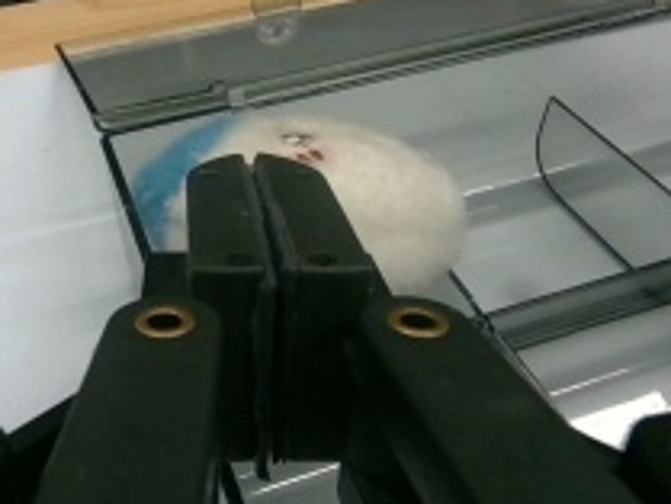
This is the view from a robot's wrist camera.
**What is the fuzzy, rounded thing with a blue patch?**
A soft, fluffy toy

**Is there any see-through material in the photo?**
Yes, there is

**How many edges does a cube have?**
Twelve edges

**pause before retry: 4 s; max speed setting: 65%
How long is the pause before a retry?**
The pause before a retry is 4 s.

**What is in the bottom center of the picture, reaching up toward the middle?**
It is a black two-fingered gripper.

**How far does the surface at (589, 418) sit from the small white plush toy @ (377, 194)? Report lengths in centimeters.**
7.2

